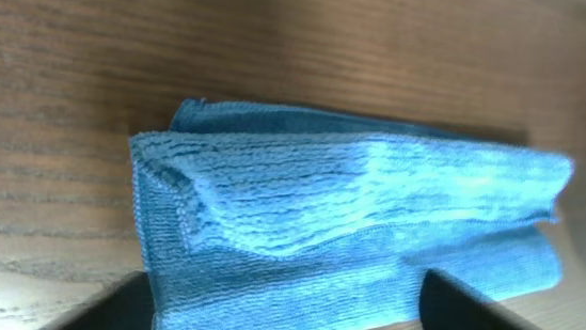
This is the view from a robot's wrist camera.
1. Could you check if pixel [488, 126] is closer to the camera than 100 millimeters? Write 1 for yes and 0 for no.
0
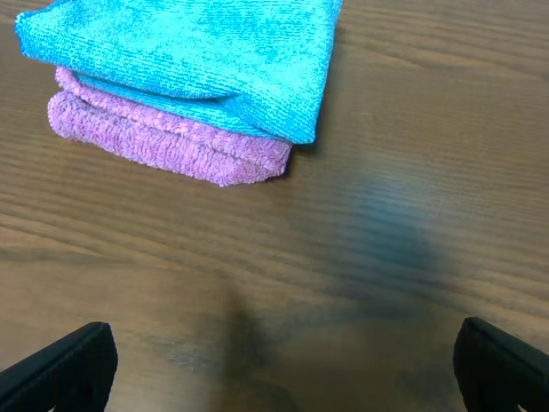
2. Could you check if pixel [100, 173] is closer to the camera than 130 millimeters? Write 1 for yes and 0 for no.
0
